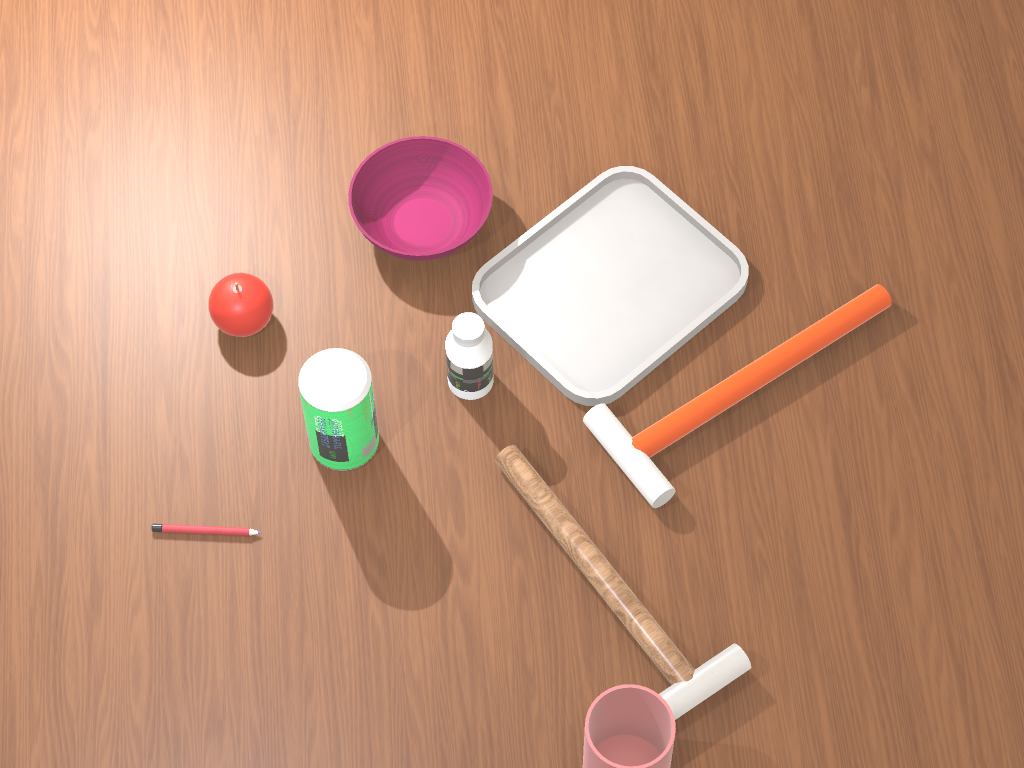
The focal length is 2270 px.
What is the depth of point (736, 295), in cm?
221.0
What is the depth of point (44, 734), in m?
2.00
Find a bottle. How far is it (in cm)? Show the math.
Position in the image: (469, 357)
Edge pixels: (446, 356), (492, 355)
Apparent size = sqrt((492 - 446)^2 + (356 - 355)^2) = 46 px
Physical size: about 4.3 cm
Distance = focal length * physical size / apparent size = 2270 * 4.3 / 46 = 212.2 cm
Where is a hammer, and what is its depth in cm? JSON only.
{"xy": [721, 397], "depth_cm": 213.9}
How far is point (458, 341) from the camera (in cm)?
209.3
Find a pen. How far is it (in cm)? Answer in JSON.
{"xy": [203, 530], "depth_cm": 209.4}
